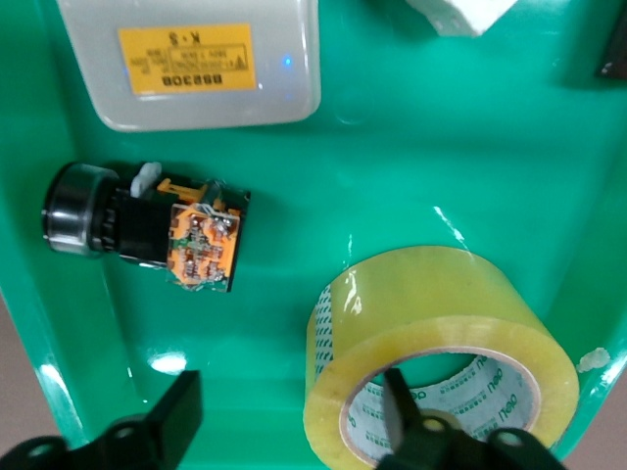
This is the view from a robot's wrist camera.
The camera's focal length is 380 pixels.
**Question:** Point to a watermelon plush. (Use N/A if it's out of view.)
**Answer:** N/A

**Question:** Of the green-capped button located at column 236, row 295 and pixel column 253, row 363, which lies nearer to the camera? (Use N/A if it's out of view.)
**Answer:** N/A

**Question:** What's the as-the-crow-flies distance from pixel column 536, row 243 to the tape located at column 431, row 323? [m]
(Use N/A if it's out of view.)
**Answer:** About 0.075 m.

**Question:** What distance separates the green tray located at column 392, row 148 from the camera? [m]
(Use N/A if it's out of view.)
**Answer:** It's about 0.150 m away.

